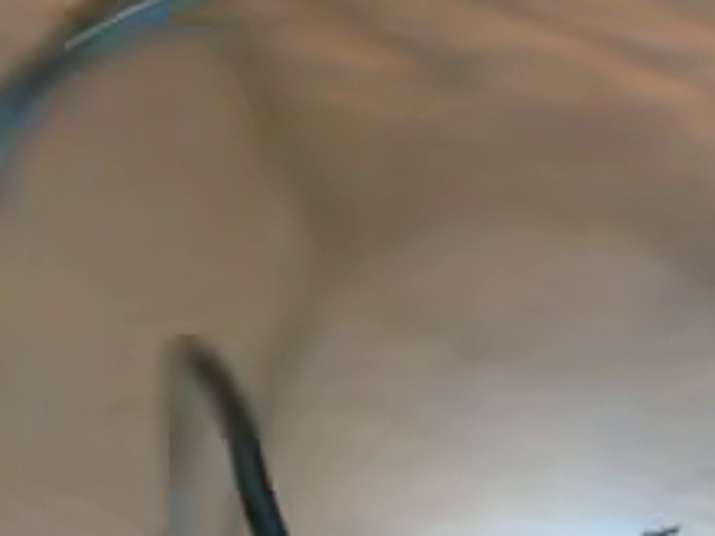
> In this picture, how far from the camera is point 79,407 (cm)? A rough figure will do.
30 cm
> How far is point 602,375 from where the picture was taken (cm)? A rough figure will do.
24 cm
> Find the depth of point 190,440. Answer in cm. A rough figure will do.
29 cm
> what depth is point 167,371 at
Answer in cm. A rough figure will do.
29 cm
> Is it point 635,121 or point 203,209 that's closer to the camera?
point 635,121
> Is point 297,527 less than 20 cm from the camera? Answer yes or no.
no
